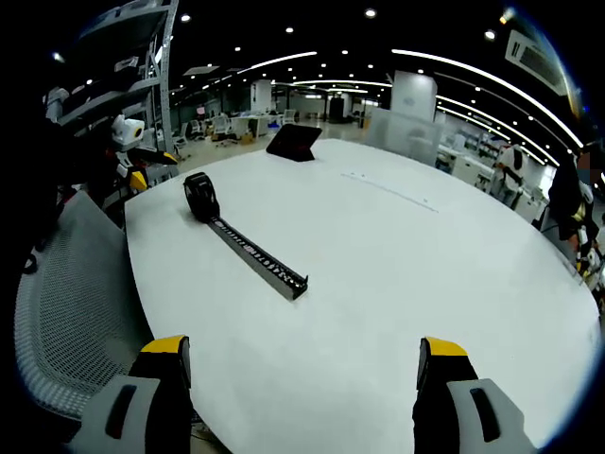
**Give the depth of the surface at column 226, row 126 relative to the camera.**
3846 millimeters

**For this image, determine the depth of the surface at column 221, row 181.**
473 millimeters

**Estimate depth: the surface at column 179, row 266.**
245 millimeters

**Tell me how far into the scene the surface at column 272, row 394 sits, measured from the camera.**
134 millimeters

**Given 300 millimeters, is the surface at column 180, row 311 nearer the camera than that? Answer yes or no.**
yes

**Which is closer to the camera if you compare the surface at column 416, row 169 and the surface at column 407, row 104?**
the surface at column 416, row 169

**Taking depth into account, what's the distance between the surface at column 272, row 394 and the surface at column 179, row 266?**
211 millimeters

